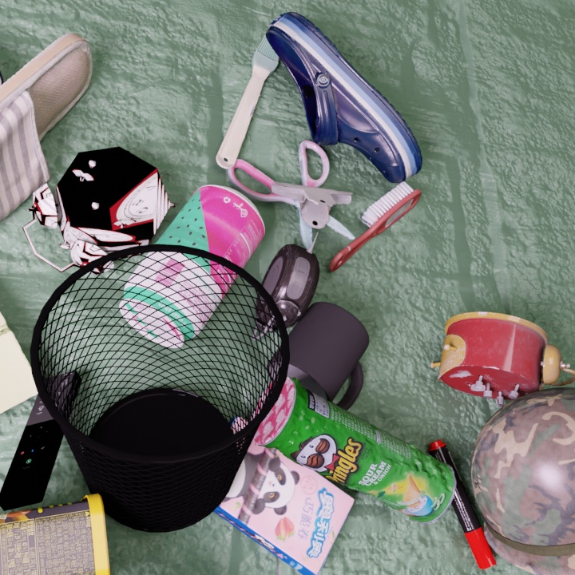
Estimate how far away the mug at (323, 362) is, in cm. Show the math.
Edges: (328, 302), (328, 400)
Real size parallel to the image plane ~ 10.6 cm
Apparent size = 400 - 302 = 98 px
Focal length ~ 730 px
Distance from the camera = focal length * real size / apparent size = 730 * 10.6 / 98 = 79.0 cm
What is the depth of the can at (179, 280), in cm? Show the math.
Edges: (238, 192), (141, 335)
Real size parallel to the image plane ~ 17.9 cm
Apparent size = sqrt((238 - 141)**2 + (335 - 192)**2) = 173 px
Distance from the camera = focal length * real size / apparent size = 730 * 17.9 / 173 = 75.5 cm
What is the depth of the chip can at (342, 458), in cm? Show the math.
Edges: (271, 409), (447, 507)
Real size parallel to the image plane ~ 20.6 cm
Apparent size = sqrt((447 - 271)**2 + (507 - 409)**2) = 201 px
Distance from the camera = focal length * real size / apparent size = 730 * 20.6 / 201 = 74.8 cm
